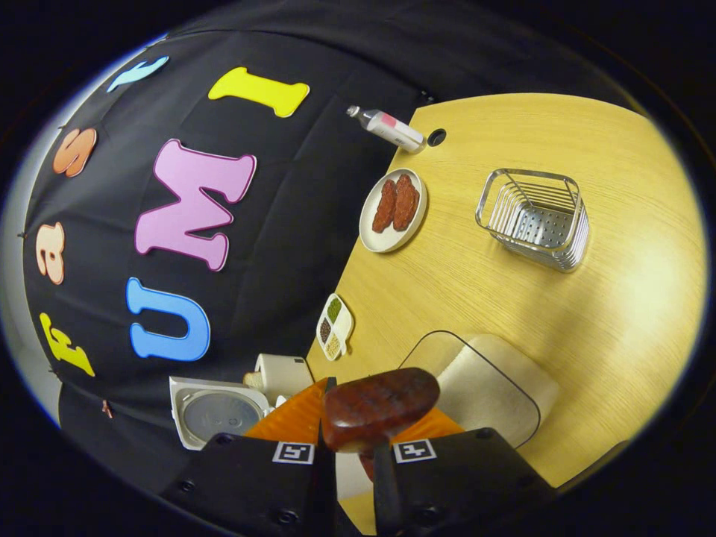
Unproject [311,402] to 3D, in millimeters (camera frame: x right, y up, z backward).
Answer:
(-23, -77, -102)

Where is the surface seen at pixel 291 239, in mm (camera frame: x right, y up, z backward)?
(-190, 96, -658)

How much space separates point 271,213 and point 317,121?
34.5 centimetres

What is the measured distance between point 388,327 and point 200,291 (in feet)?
1.783

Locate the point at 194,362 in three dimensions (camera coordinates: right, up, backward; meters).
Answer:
(-0.555, -0.362, -0.610)

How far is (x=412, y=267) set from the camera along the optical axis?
1.380 feet

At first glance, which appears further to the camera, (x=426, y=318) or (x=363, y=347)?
(x=363, y=347)

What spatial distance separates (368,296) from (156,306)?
2.088ft

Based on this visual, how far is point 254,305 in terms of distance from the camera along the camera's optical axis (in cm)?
67.2

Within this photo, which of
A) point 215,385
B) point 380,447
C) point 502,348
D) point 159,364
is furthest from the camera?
point 159,364

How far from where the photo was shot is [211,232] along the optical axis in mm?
558

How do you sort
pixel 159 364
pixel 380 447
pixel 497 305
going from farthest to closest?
pixel 159 364
pixel 497 305
pixel 380 447

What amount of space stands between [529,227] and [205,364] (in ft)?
3.046

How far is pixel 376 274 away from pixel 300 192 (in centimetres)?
34.4

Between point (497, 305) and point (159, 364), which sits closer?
point (497, 305)

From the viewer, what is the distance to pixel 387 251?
19.45 inches

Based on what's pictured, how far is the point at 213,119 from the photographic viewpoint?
447 mm

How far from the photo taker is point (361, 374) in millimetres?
463

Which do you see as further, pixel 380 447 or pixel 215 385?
pixel 215 385

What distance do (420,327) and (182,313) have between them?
0.669 m

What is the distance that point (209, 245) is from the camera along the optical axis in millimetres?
565

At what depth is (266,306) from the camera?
690 millimetres

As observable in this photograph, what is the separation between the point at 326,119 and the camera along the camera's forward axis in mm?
576
